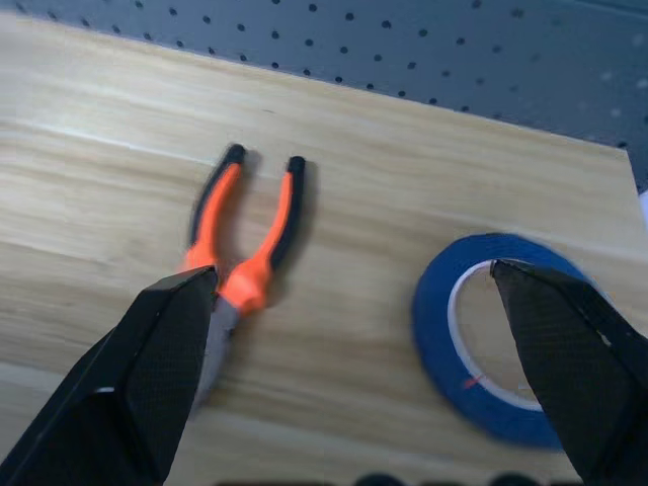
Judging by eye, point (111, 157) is 23.1 cm from the camera.
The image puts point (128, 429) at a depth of 6.1 cm.
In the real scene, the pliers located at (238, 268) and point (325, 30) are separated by 16.6 cm, point to point.
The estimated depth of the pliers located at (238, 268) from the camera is 18.9 cm.
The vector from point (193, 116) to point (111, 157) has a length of 5.7 cm.
